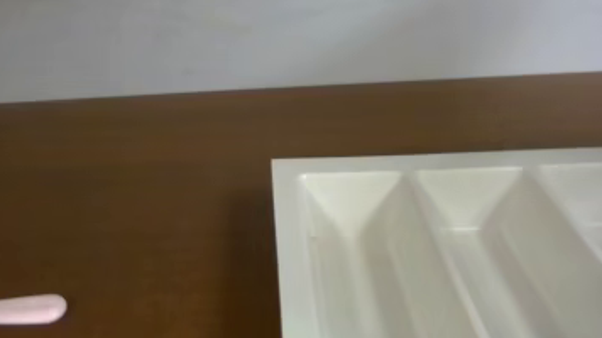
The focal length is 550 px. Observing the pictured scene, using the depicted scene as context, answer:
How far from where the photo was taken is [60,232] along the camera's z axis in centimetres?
39.5

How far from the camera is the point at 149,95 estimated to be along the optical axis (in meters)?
0.61

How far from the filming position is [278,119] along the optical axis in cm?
55.5

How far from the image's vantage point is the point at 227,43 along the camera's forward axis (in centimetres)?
59.2

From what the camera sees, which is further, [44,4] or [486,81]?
[486,81]

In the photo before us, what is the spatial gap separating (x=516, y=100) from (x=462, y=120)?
0.08 meters

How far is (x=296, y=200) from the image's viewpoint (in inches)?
13.64

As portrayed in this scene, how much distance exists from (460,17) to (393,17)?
74 mm

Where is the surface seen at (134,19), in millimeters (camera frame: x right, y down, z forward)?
(-175, -157, 568)

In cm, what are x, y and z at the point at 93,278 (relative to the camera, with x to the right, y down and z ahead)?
(-13.9, 7.3, 35.5)

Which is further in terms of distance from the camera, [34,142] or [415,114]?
[415,114]

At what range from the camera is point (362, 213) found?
0.38m

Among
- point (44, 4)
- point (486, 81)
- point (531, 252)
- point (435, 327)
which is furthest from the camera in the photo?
point (486, 81)

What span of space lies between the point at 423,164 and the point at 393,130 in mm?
162

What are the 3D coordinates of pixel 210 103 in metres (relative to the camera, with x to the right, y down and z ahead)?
(-0.098, -0.070, 0.587)

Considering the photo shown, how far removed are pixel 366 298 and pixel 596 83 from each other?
16.99 inches

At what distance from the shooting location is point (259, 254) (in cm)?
37.8

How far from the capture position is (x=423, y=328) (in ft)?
1.05

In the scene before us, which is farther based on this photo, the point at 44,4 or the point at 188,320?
the point at 44,4

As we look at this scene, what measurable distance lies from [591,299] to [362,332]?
122 mm

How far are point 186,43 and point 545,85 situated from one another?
39.3cm

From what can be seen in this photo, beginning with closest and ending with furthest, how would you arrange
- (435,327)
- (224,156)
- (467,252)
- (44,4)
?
1. (435,327)
2. (467,252)
3. (224,156)
4. (44,4)

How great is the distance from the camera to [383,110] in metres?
0.57
